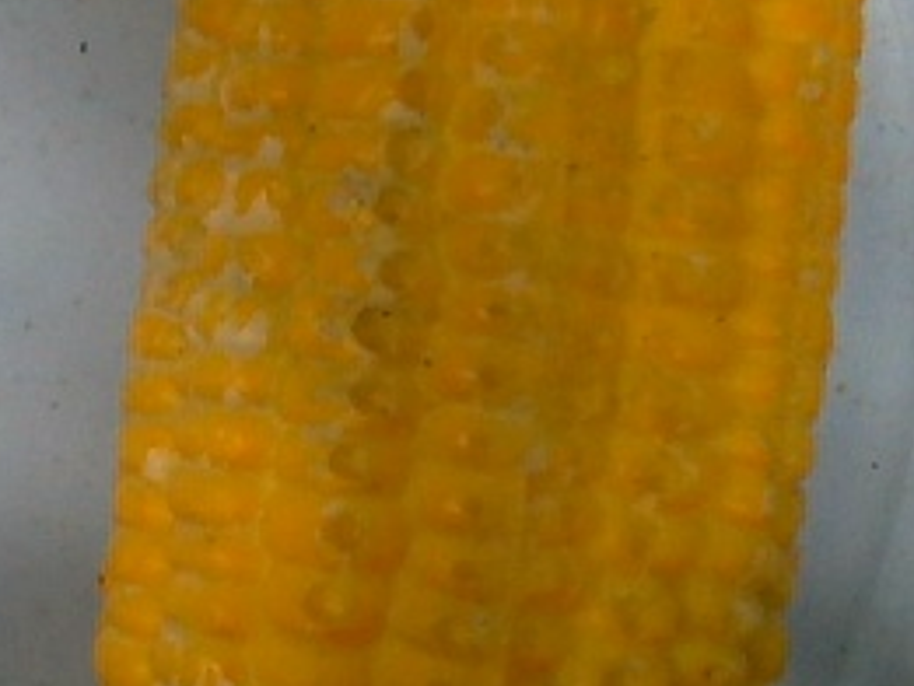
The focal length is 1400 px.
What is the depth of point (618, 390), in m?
0.082
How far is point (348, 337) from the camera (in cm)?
8.1
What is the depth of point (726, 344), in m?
0.083
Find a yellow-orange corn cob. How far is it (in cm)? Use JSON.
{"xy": [488, 271], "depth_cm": 7.9}
